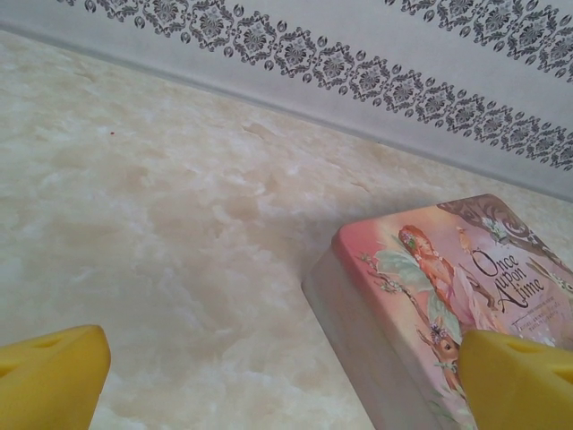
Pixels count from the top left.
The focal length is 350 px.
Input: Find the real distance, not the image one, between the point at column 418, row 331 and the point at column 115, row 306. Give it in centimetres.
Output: 22 cm
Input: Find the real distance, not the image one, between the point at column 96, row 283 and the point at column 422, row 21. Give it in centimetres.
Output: 50 cm
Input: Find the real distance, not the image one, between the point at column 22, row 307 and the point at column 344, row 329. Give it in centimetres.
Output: 24 cm
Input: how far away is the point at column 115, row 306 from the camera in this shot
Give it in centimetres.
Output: 27 cm
